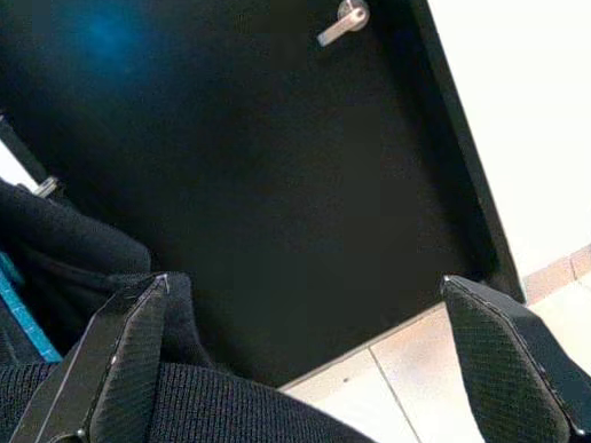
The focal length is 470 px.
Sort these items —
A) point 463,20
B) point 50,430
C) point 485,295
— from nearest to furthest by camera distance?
point 50,430 < point 485,295 < point 463,20

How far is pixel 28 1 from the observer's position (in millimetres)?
854

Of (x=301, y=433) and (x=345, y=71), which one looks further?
(x=345, y=71)

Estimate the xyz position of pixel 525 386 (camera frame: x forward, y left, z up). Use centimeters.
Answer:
(7.7, -3.8, -2.7)

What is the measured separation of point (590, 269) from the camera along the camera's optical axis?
3.718ft

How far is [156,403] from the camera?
93mm

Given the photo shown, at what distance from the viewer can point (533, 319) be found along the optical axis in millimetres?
87

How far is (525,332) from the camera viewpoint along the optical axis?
0.271ft

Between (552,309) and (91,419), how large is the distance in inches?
48.36

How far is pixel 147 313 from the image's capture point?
0.307ft

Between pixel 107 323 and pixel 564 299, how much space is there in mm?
1236

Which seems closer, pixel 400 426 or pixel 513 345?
pixel 513 345

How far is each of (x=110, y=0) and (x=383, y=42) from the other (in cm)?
56.1

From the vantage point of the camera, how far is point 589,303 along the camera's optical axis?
1.074m

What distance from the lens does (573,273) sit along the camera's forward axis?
1.130 meters

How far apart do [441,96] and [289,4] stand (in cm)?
36.5

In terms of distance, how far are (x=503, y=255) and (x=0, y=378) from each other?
3.712 ft

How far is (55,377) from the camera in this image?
0.074 m

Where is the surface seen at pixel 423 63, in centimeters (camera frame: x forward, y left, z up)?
(94.9, -26.0, 32.3)

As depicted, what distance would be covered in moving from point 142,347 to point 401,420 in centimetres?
112.8

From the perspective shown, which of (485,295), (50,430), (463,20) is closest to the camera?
(50,430)

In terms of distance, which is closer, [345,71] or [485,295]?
[485,295]

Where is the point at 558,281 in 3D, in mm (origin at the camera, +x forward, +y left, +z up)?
(1131, -635, -144)
